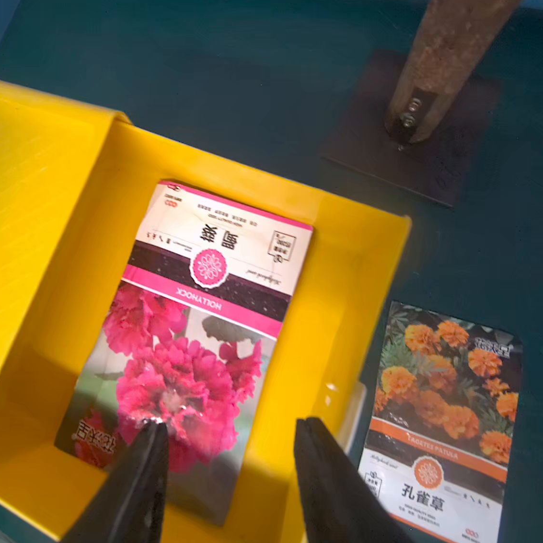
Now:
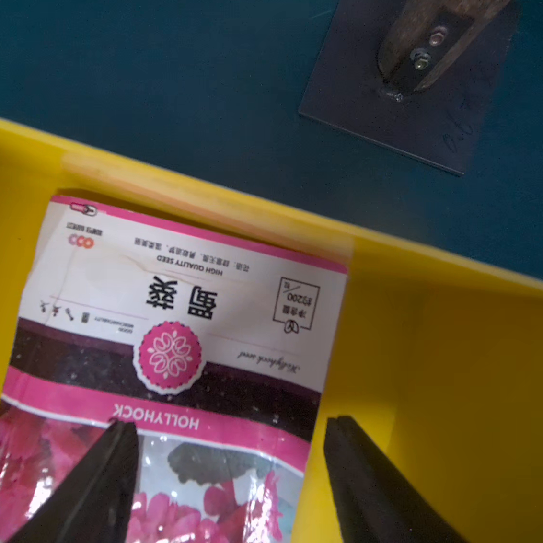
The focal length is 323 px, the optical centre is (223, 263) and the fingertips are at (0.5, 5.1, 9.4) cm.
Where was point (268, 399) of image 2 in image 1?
[261, 299]
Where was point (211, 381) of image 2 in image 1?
[230, 284]
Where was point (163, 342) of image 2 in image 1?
[206, 259]
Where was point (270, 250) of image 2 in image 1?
[269, 215]
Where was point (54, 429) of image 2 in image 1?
[146, 295]
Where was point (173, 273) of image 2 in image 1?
[215, 223]
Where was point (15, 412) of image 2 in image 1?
[127, 285]
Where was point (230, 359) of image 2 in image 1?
[242, 273]
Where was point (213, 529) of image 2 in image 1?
[222, 367]
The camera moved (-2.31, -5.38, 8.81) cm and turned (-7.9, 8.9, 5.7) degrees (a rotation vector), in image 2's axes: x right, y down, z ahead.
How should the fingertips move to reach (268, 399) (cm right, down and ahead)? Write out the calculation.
Same point in image 1: (261, 299)
Lens distortion: small
With the camera's turn undone = (261, 299) rotated by (7.9, -8.9, -5.7) degrees = (212, 253)
Disparity in y = 253 - 399 = -146 px
Pixels from centre = 253 - 263 = -10 px
Depth = (focal length * move down - pixels from centre * move ahead) / disparity = (323 * (-5.38) - (-10) * 8.81) / (-146) = (-1737.74 - (-88.1)) / (-146) = -1649.64 / (-146) = 11.3 cm
Right of the camera: about 1.6 cm
Down from the camera: about 4.5 cm
From the fingertips = (right, down, depth) - fingertips = (1.6, 4.5, 11.3) - (0.5, 5.1, 9.4) = (1.1, -0.6, 1.9) cm
Between the fingers? no
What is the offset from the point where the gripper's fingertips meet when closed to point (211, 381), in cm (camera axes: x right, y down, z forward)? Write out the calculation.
Same point in image 1: (230, 284)
Lens distortion: small
With the camera's turn undone = (230, 284) rotated by (7.9, -8.9, -5.7) degrees = (179, 241)
Disparity in y = 241 - 381 = -140 px
Pixels from centre = 241 - 263 = -22 px
Depth = (focal length * move down - pixels from centre * move ahead) / disparity = (323 * (-5.38) - (-22) * 8.81) / (-140) = (-1737.74 - (-193.82)) / (-140) = -1543.92 / (-140) = 11.0 cm
Right of the camera: about -0.4 cm
Down from the camera: about 3.8 cm
From the fingertips = (right, down, depth) - fingertips = (-0.4, 3.8, 11.0) - (0.5, 5.1, 9.4) = (-0.9, -1.3, 1.6) cm
Between the fingers? no
